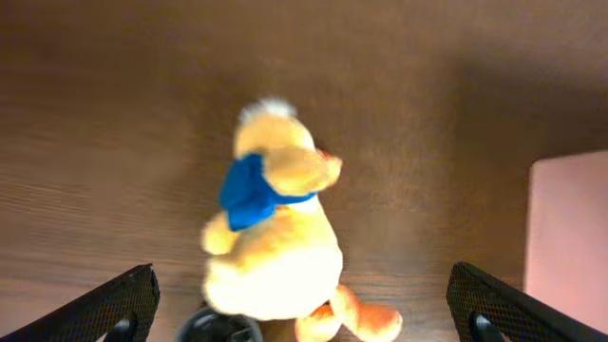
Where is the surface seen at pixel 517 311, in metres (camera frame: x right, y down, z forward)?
(0.046, 0.030, 0.066)

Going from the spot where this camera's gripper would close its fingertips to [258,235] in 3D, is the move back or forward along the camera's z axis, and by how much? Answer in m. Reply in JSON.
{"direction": "forward", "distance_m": 0.066}

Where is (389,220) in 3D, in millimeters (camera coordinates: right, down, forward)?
(61, 35, 221)

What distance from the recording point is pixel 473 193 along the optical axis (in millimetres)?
228

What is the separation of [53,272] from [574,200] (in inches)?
13.41

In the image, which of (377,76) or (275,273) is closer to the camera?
(275,273)

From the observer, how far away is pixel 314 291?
0.163m

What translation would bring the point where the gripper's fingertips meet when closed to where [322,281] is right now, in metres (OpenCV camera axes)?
(0.010, 0.025, 0.069)

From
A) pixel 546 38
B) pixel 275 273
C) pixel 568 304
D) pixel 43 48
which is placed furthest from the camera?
pixel 546 38

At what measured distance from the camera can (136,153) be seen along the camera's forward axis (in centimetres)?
21.6

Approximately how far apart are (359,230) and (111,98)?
0.201m

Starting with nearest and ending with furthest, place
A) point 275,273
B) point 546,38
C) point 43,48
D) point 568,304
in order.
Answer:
point 275,273
point 568,304
point 43,48
point 546,38

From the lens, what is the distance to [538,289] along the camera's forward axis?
0.211m

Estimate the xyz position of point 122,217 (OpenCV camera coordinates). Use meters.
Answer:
(-0.126, 0.031, 0.211)

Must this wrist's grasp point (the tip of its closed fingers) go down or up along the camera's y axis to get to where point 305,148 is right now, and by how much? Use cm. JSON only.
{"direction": "up", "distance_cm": 4.5}

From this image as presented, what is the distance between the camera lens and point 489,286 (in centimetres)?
7.5

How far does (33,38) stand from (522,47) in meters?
0.370

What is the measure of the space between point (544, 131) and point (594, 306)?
0.127m

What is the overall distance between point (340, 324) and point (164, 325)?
11.8 centimetres

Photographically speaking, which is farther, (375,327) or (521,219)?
(521,219)

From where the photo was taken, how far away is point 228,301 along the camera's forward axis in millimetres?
157

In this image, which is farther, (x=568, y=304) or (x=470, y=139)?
(x=470, y=139)

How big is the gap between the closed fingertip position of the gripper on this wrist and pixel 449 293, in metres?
0.046

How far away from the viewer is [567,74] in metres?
0.243

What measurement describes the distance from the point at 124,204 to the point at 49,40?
5.23 inches

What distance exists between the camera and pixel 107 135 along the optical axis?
216 mm

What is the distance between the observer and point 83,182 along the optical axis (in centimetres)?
21.2
